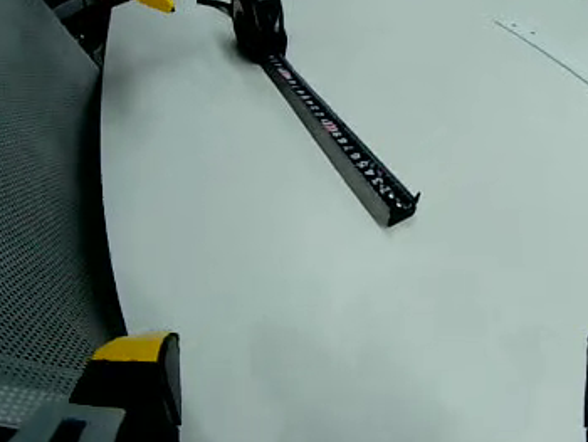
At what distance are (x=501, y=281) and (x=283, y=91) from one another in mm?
264

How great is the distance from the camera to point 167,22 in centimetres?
47.5

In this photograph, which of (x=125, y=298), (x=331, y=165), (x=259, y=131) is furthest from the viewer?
(x=259, y=131)

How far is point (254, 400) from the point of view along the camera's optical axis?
7.49 inches

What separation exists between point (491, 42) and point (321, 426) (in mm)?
498

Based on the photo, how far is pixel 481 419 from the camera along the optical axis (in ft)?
0.548

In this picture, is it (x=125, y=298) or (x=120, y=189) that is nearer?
(x=125, y=298)

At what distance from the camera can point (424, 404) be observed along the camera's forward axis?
0.586ft

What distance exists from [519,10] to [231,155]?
598mm

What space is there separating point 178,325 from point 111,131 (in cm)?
22.3

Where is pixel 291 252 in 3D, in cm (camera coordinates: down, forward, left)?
(2.2, 24.3, 0.2)

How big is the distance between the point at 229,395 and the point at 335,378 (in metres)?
0.063

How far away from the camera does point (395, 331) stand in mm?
206

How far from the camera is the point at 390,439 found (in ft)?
0.557

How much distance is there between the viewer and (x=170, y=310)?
0.739ft

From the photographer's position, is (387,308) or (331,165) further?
(331,165)

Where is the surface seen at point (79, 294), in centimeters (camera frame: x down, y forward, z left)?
(5.7, 22.2, 15.8)

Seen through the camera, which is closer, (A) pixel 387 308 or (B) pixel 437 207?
(A) pixel 387 308

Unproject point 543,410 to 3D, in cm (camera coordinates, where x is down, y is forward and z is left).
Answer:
(12.8, 16.0, -14.4)

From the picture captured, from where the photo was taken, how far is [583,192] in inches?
9.67

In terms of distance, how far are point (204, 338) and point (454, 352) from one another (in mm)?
154

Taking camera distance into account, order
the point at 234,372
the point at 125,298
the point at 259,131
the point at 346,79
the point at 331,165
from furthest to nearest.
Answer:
the point at 346,79
the point at 259,131
the point at 331,165
the point at 125,298
the point at 234,372

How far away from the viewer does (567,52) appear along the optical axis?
389 mm
